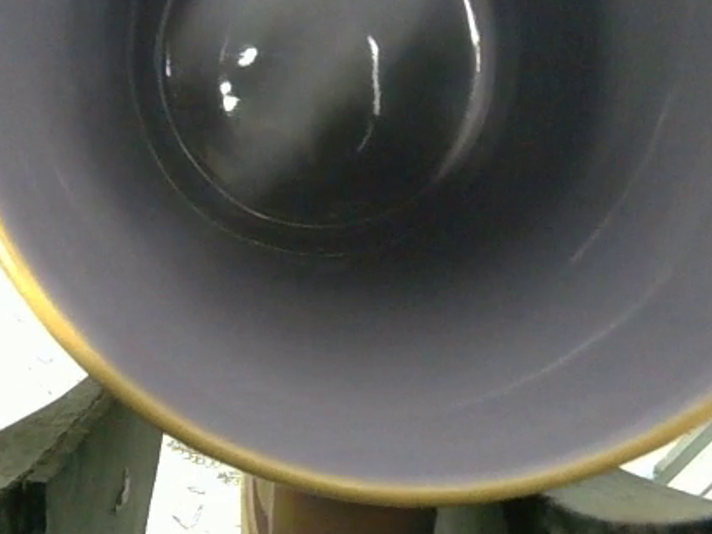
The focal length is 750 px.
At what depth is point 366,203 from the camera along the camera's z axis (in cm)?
13.4

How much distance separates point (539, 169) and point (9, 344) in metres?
0.14

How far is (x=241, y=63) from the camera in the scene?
0.13m

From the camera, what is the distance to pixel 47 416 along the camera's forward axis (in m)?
0.10

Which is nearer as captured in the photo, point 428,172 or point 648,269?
point 648,269

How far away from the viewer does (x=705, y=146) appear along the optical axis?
0.265 feet

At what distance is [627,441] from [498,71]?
7.5 cm

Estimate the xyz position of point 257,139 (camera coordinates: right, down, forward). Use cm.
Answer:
(-1.7, -2.2, 13.0)

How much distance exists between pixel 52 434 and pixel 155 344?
0.04 meters

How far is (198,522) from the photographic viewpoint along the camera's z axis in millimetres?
203

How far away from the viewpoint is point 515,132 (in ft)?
0.39

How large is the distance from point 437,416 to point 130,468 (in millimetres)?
61

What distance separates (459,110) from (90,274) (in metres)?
0.08

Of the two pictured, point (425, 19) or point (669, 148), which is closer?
point (669, 148)

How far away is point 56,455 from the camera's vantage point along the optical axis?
8.4cm

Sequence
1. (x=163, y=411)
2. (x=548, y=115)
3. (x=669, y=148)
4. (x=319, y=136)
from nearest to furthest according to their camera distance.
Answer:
1. (x=163, y=411)
2. (x=669, y=148)
3. (x=548, y=115)
4. (x=319, y=136)

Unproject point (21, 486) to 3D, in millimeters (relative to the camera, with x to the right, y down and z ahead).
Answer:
(-34, 22, 73)

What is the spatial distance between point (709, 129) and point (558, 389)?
32mm

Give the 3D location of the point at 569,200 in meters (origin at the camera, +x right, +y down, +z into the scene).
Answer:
(0.027, -0.008, 0.098)

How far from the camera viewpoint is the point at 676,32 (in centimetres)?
8.7

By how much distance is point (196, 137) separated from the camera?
0.424 ft

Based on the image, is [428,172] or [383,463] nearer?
[383,463]

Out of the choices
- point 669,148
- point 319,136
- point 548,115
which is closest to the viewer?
point 669,148
